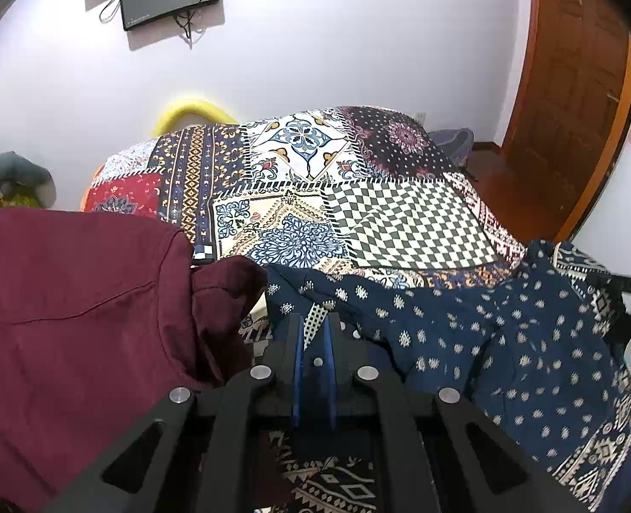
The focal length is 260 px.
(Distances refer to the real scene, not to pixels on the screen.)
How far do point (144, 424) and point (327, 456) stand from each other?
0.158m

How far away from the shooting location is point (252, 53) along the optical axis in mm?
841

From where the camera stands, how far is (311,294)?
0.725 feet

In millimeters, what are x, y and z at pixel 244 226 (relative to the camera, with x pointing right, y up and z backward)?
(-98, 42, -357)

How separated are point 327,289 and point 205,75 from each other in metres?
1.113

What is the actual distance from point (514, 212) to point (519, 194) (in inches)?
10.15

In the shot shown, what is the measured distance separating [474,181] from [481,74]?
0.764m

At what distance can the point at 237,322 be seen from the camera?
12.4 cm

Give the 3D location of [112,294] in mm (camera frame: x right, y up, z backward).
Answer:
(-105, -20, -105)

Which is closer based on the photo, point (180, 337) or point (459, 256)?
point (180, 337)

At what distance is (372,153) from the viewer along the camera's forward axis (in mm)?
456

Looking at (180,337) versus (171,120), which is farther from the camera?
(171,120)

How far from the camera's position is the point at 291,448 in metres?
0.157

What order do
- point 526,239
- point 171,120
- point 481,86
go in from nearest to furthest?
point 171,120, point 526,239, point 481,86

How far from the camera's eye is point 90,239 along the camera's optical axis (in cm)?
13.1

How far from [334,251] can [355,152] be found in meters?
0.250

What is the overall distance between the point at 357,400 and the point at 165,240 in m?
0.133

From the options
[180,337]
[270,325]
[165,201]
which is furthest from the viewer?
[165,201]

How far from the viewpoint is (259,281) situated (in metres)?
0.152

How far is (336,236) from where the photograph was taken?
326 mm

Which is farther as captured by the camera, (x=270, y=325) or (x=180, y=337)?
(x=270, y=325)

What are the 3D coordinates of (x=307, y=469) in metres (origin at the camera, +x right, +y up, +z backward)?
(-0.006, -0.161, -0.151)

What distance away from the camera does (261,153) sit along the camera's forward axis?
404 millimetres
